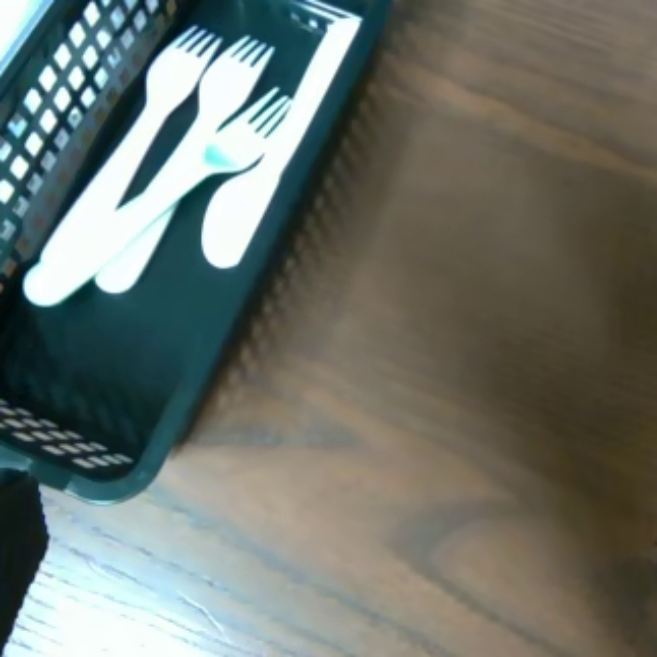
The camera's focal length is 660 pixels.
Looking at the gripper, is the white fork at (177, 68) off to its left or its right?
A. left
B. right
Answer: A
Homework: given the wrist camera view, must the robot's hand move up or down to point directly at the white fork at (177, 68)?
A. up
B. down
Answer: A
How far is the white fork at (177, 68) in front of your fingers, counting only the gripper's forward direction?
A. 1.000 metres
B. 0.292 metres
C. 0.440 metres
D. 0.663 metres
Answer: B
